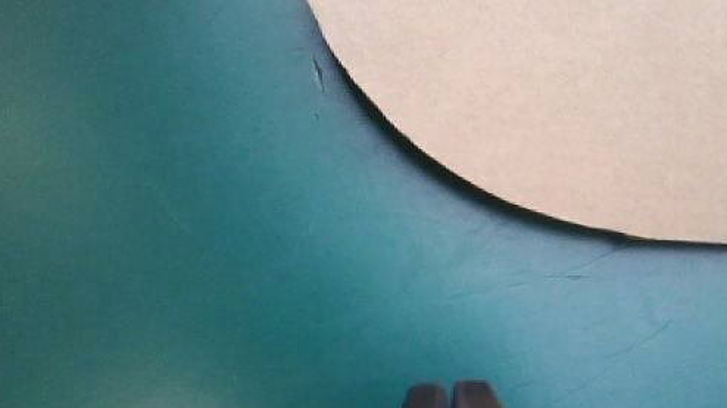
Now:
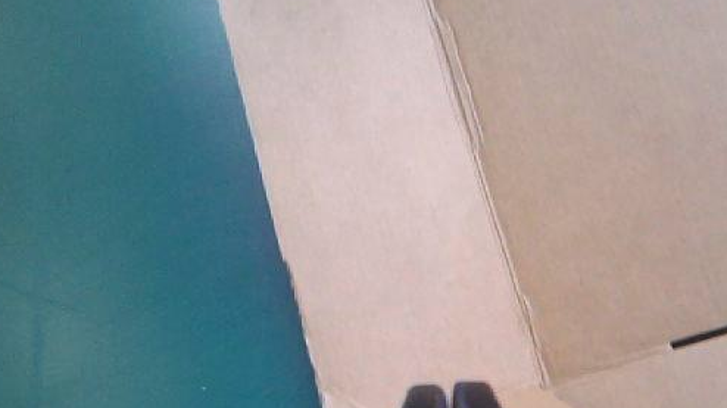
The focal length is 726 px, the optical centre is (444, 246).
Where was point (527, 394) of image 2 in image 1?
[494, 72]
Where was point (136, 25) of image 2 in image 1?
out of view
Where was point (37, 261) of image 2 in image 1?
out of view
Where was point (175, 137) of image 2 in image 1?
out of view
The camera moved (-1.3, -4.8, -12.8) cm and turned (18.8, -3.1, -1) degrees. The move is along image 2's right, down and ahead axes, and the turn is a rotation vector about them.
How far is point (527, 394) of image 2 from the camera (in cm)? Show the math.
Same point in image 1: (494, 72)
Lens distortion: small
With the camera's turn undone = (494, 72) rotated by (-18.8, 3.1, 1) degrees = (533, 315)
Disparity in y = 315 - 394 = -79 px
Pixels from centre = 315 - 246 = 69 px
Depth = (focal length * move down - pixels from centre * move ahead) / disparity = (726 * (-4.8) - 69 * (-12.8)) / (-79) = (-3484.8 - (-883.2)) / (-79) = -2601.6 / (-79) = 32.9 cm
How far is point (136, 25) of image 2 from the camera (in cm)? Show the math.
Same point in image 1: out of view, so can't triangulate
Depth ~ 43.5 cm
